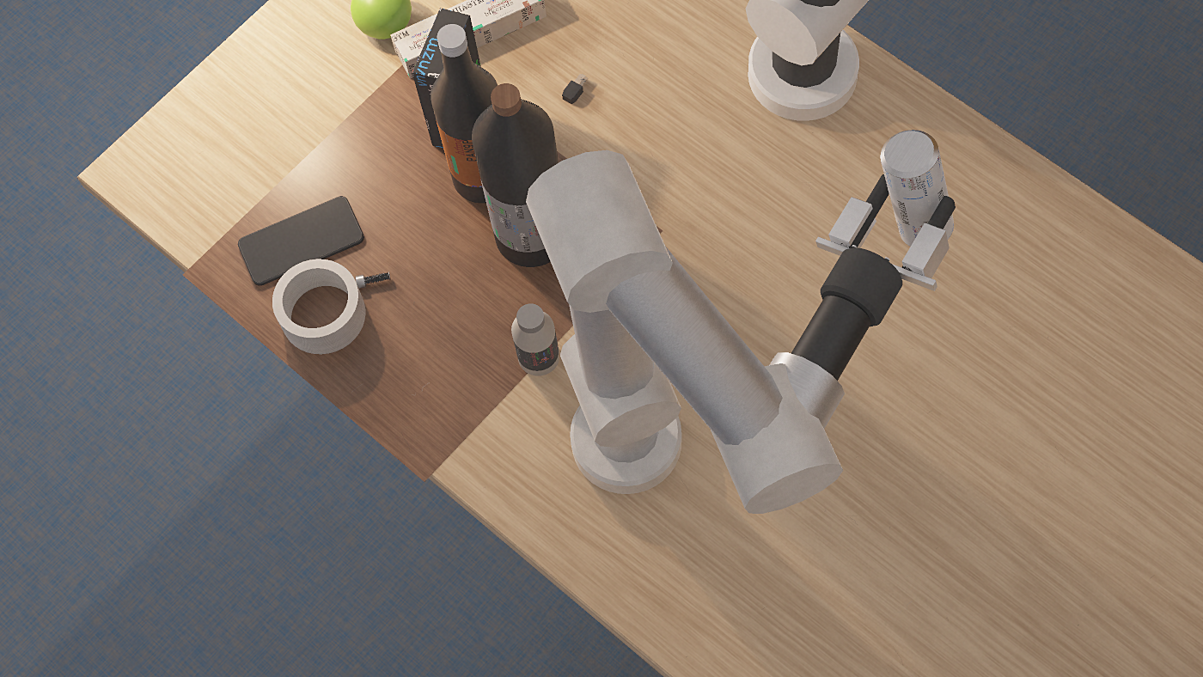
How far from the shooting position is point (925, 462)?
1.920 m

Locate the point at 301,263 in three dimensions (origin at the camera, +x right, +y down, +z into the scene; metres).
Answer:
(-0.347, -0.087, 2.003)

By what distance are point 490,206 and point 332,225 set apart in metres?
0.234

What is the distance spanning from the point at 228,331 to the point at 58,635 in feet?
1.815

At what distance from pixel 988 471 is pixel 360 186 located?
0.811 metres

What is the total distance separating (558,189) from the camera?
143.8 centimetres

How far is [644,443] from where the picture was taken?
186.7cm

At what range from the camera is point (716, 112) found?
2112mm

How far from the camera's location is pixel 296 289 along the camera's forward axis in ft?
6.629

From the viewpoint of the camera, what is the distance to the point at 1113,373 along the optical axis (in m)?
1.951

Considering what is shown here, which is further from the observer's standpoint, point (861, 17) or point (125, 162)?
point (861, 17)

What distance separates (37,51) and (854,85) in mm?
1670

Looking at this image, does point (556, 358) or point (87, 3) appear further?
point (87, 3)

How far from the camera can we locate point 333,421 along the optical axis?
279.1 cm

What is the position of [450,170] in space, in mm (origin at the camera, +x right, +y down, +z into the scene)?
(-178, -198, 2043)

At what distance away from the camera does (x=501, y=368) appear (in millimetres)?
1990

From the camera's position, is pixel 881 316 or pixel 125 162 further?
pixel 125 162
